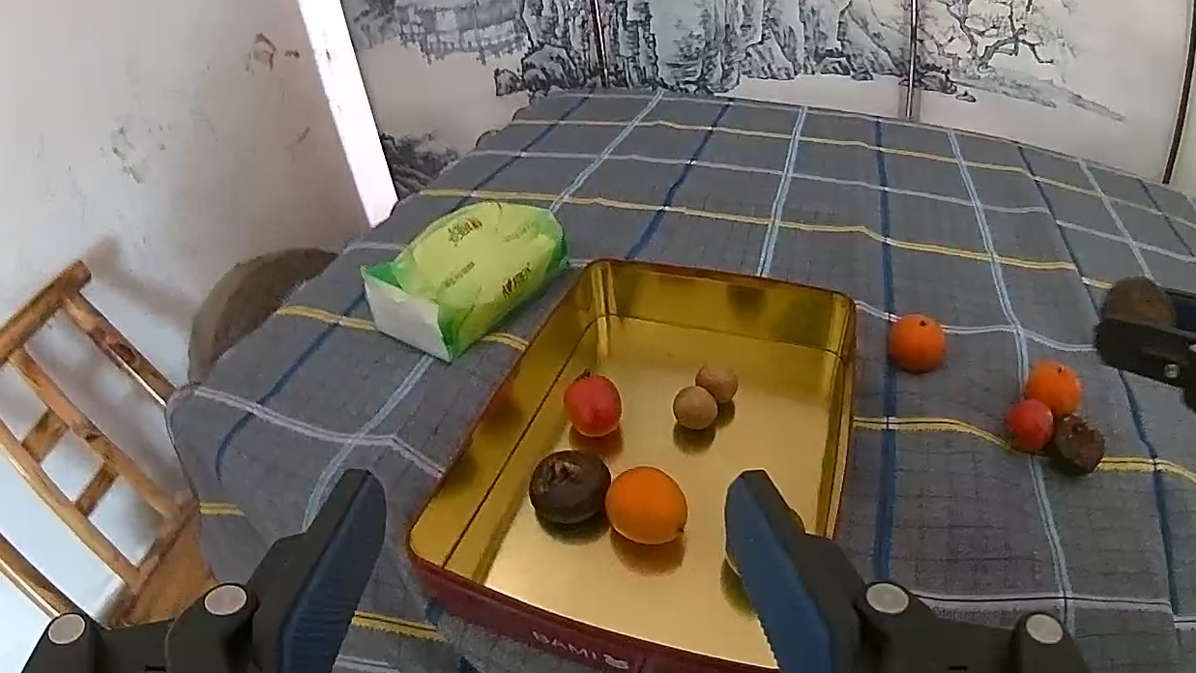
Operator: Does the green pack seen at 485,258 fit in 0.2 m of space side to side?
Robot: Yes
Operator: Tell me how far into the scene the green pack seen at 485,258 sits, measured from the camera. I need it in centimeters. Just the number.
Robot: 41.3
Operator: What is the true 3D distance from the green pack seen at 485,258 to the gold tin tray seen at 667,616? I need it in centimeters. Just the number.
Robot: 26.4
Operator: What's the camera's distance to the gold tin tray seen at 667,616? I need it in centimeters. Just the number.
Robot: 24.7
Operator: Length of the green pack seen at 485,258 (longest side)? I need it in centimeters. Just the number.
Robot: 15.6
